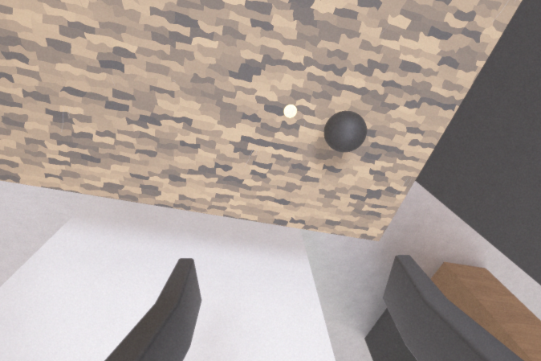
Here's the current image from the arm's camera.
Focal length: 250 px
### Am I, at my fingertips, closer than 21 centimetres to the coin?
No

### by how far is the point at (22, 27) above or below the gripper axis in the wrist cam image
(Unit: cm) Just the number. Use signs: + is up.
+10.0

### By how much should the gripper move forward to bring its tips level with the ball? (Unit: cm) Just the number.
24.2

### The point at (270, 194) within 20 centimetres of the fingers' ends?
No

### Advance the TCP 21 centimetres along its approach direction: would it remain short of the point at (22, 27)?
Yes

### The ball is on the left or the right of the end effector?
right

### left or right of the gripper, the point at (22, 27)?
left

